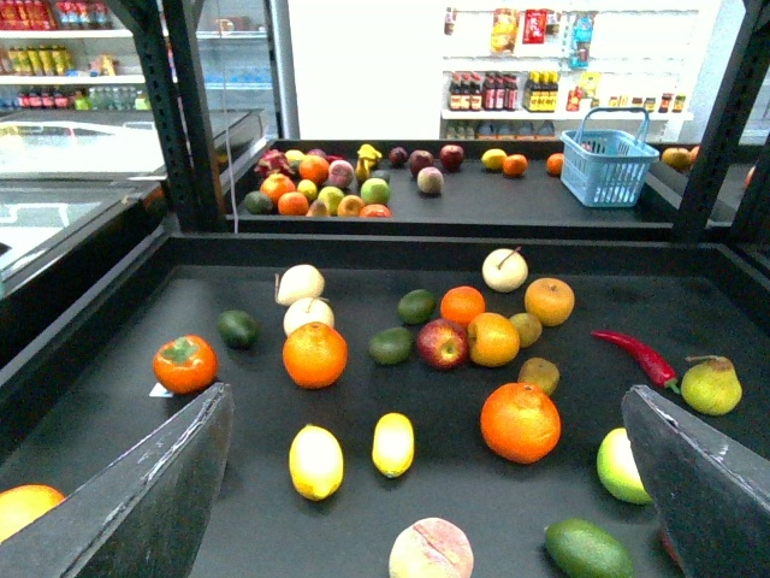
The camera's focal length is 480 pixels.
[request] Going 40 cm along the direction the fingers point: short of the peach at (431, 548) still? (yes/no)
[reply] no
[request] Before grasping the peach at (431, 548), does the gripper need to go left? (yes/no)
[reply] no
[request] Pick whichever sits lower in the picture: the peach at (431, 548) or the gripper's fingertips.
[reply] the peach at (431, 548)
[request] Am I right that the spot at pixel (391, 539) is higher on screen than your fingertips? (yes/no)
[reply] no
